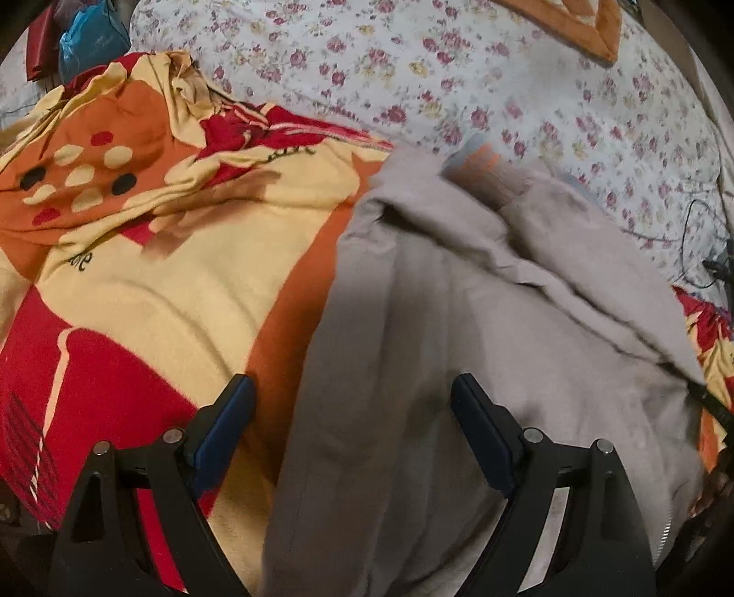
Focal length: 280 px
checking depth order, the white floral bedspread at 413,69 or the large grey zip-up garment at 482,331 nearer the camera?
the large grey zip-up garment

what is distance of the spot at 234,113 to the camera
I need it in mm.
Somewhere near 298mm.

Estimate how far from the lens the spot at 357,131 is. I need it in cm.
About 33.0cm.

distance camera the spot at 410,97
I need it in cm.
Approximately 29.0cm.

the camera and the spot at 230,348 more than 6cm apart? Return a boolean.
true

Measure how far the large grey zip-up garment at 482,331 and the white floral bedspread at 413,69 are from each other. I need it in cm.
About 34.9cm apart.

